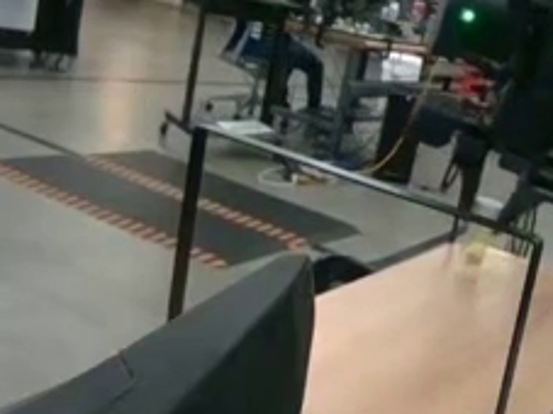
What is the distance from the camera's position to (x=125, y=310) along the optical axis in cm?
221.1

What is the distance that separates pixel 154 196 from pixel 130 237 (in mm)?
388

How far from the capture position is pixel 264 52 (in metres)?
3.71

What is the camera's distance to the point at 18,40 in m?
4.56

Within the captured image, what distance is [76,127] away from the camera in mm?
3619

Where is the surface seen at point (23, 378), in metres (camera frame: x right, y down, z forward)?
(-0.535, 0.371, 1.904)

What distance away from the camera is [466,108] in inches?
25.25

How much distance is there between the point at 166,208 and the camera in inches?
113.64

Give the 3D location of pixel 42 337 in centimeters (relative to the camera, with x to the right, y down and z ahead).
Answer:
(-53.6, 30.5, 205.6)

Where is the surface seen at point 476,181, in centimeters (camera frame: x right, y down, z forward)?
(16.6, -2.1, 64.2)

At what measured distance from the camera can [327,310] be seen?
0.63 metres

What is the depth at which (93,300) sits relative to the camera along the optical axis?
7.397 feet

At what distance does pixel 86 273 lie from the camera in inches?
93.81

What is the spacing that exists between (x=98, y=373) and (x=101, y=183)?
302.7 centimetres
